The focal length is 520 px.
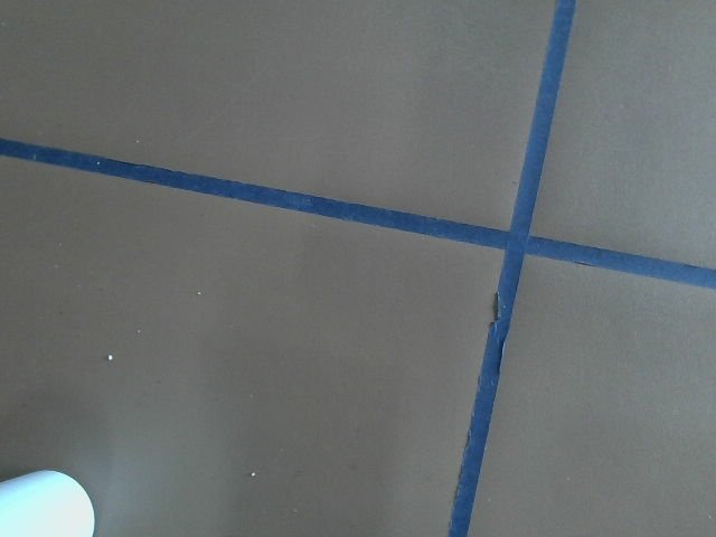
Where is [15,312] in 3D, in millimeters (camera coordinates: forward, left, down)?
(313, 209, 28)

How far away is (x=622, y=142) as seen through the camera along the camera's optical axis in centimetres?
27.8

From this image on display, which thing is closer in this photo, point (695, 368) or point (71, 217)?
point (695, 368)

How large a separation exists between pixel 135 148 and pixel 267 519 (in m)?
0.230

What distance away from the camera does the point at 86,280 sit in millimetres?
309

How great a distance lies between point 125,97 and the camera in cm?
30.8

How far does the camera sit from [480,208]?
286mm

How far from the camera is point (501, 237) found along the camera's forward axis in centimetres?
28.4

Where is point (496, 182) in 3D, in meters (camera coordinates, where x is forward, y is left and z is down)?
(0.285, -0.075, -0.046)

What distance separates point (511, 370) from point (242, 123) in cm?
20.7

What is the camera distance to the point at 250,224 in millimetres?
299

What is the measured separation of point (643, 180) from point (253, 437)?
0.847 ft

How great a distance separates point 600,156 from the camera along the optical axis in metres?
0.279

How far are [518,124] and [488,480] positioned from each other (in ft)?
0.642

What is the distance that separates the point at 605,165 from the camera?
0.279 meters

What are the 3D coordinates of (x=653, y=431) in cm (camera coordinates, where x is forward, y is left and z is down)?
(27.5, -15.7, 8.8)

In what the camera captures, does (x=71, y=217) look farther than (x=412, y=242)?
Yes

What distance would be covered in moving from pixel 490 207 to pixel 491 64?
0.079m

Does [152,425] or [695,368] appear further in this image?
[152,425]

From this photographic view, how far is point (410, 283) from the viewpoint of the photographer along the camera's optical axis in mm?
289

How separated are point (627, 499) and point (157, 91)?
349mm
